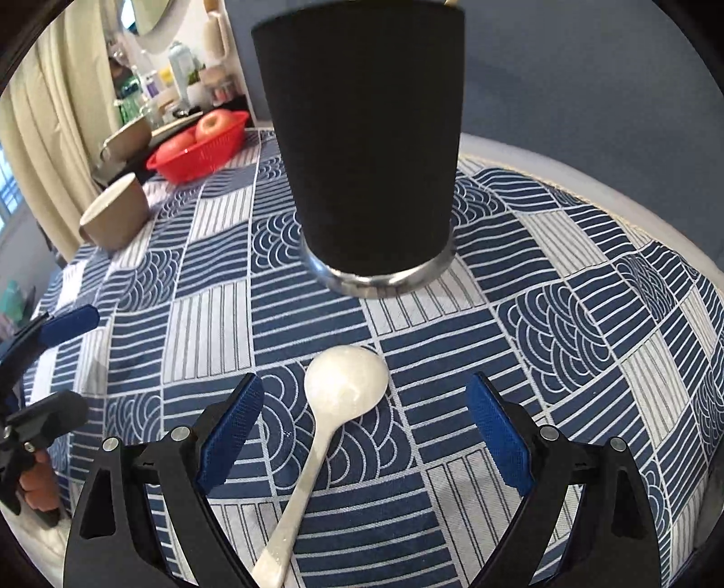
<question>Less than 30cm from the camera: is that where the table at (565, 280) is?
A. Yes
B. No</question>
<answer>A</answer>
<question>In the actual world, pixel (259, 427) is how far from the table at (565, 280)?
A. 22.4cm
B. 42.8cm
C. 11.8cm
D. 6.2cm</question>
<answer>A</answer>
<question>How far is pixel (433, 87) from where the picture was taken?
A. 8.7cm
B. 18.0cm
C. 12.5cm</question>
<answer>A</answer>
<question>whether the holder at (384, 276) is farther from the viewer than pixel (490, 236)
A. Yes
B. No</question>
<answer>B</answer>
<question>need distance pixel (515, 316) to pixel (433, 87)
A. 22.6cm
B. 13.6cm</question>
<answer>B</answer>
<question>What's the depth to pixel (259, 427)?
A. 13.1cm
B. 26.9cm</question>
<answer>A</answer>
